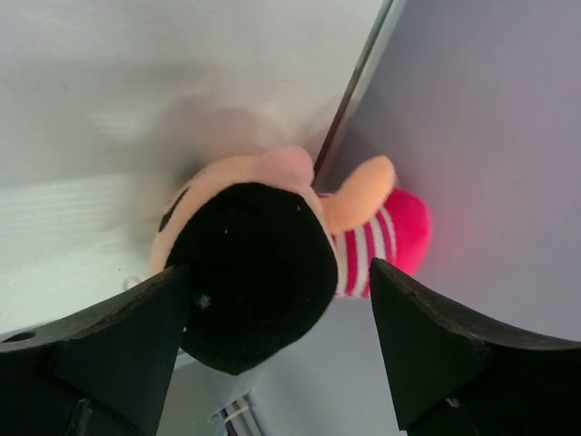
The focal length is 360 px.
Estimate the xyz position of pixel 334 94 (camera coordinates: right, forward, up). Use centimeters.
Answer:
(2.6, 22.1, 7.8)

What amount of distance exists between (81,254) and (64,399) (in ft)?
0.490

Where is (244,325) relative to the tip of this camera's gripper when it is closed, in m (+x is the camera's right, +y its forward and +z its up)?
(-0.016, 0.007, -0.026)

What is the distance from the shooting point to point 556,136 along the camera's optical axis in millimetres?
174

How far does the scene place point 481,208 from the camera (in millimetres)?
209

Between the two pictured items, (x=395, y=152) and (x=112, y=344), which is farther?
(x=395, y=152)

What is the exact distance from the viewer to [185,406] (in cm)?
43.0

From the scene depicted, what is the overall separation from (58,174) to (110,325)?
0.105m

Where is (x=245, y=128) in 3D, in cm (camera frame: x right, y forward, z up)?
(-2.6, 19.9, 5.1)

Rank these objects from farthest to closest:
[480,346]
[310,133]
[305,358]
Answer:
[305,358] → [310,133] → [480,346]

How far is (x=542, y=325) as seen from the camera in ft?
0.644

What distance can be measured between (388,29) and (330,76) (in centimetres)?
5.2

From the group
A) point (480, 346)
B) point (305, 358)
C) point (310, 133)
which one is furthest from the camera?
point (305, 358)

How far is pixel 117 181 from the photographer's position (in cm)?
17.5

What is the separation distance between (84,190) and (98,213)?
0.059 feet

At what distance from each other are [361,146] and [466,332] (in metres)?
0.209

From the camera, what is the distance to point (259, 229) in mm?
142

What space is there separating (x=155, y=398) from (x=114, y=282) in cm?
13.9

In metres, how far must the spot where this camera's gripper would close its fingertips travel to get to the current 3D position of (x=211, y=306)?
0.034

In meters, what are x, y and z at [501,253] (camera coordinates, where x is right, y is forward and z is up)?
(0.121, 0.206, -0.019)

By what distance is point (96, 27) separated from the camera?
0.126 m

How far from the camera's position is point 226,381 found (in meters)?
0.452

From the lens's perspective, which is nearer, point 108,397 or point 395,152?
point 108,397

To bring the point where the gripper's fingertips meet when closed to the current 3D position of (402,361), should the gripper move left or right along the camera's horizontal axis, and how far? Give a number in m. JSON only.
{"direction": "right", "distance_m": 0.037}

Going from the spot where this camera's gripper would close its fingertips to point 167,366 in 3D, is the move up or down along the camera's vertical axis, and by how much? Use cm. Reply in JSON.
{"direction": "down", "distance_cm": 2.9}

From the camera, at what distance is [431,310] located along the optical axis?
0.290 feet
